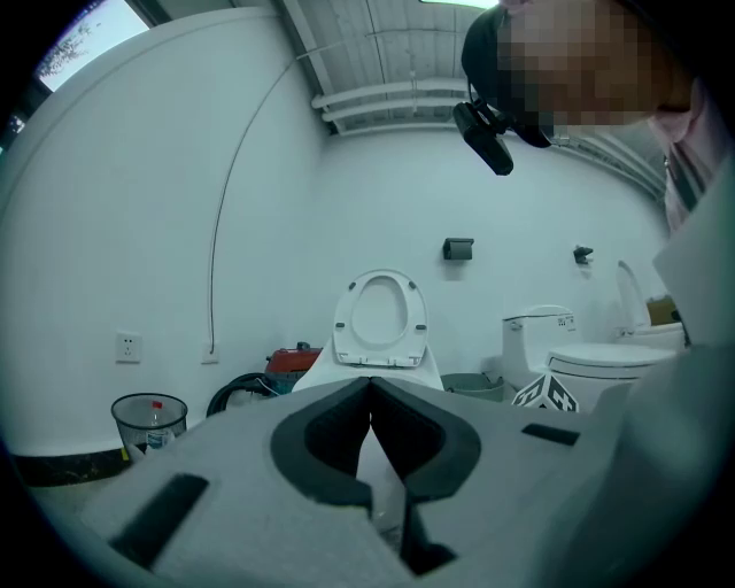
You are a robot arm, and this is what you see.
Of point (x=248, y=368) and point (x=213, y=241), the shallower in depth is point (x=213, y=241).
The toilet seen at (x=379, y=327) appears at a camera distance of 69.4 cm.
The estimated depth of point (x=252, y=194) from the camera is 75.3 cm.
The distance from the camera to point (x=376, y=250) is 115.9 cm.
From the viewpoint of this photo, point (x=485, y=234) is 103.9 cm away.
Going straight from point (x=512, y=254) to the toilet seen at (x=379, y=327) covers 106.6 cm.
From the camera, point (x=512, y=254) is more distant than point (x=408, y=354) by 37.0 cm.
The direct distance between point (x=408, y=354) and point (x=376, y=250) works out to 76.1 cm.
